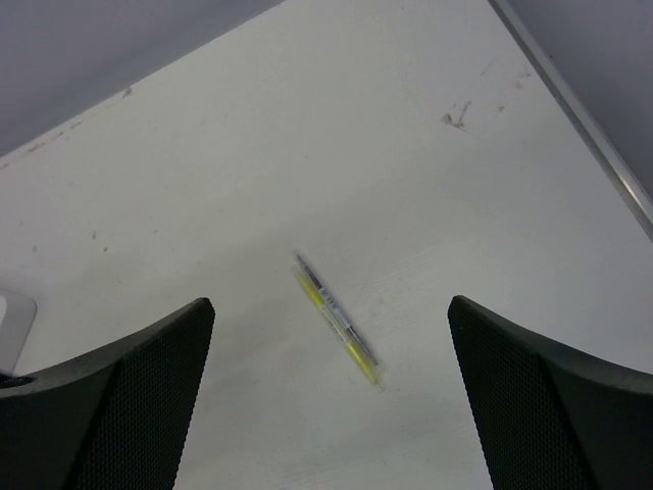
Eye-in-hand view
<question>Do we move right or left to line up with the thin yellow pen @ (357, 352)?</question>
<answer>right</answer>
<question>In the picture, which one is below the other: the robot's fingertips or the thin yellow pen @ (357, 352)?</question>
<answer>the thin yellow pen @ (357, 352)</answer>
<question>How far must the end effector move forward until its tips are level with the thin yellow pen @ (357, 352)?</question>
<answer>3.7 inches</answer>
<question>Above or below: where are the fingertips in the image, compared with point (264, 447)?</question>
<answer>above</answer>
